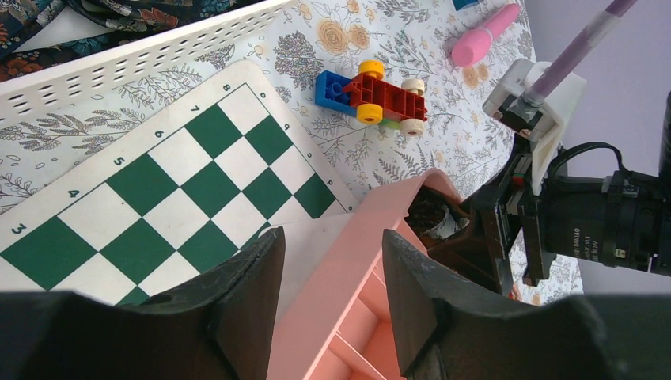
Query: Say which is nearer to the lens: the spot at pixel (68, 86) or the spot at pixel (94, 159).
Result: The spot at pixel (68, 86)
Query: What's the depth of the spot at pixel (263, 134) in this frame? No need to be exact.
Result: 33 centimeters
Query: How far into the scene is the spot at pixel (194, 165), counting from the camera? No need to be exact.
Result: 29 centimeters
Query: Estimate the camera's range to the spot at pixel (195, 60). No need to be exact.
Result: 30 centimeters
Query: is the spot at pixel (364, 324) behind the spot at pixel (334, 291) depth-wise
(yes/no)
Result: Yes
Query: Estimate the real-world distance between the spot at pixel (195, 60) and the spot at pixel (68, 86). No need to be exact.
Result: 11 centimeters
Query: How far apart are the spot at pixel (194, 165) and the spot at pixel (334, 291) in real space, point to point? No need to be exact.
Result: 16 centimeters
